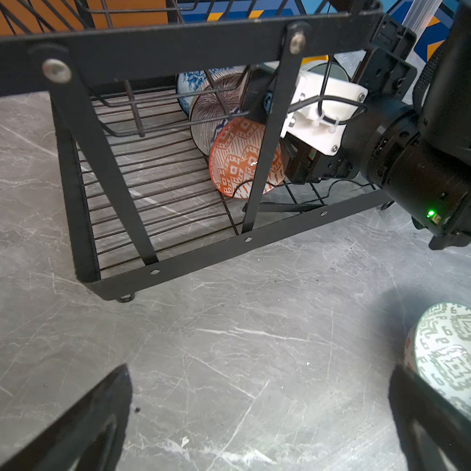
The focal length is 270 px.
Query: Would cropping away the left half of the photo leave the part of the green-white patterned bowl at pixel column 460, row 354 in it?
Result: yes
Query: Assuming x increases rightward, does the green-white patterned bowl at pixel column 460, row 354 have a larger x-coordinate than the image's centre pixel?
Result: yes
